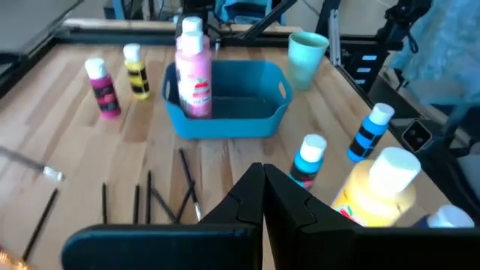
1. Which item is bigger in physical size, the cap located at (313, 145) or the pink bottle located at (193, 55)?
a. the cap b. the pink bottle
b. the pink bottle
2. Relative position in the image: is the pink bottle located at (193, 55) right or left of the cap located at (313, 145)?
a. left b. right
a. left
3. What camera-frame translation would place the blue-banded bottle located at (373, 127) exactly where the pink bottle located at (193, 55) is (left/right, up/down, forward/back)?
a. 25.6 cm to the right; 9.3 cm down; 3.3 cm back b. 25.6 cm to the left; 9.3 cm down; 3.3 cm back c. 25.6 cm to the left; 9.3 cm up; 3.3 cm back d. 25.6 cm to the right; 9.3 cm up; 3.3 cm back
c. 25.6 cm to the left; 9.3 cm up; 3.3 cm back
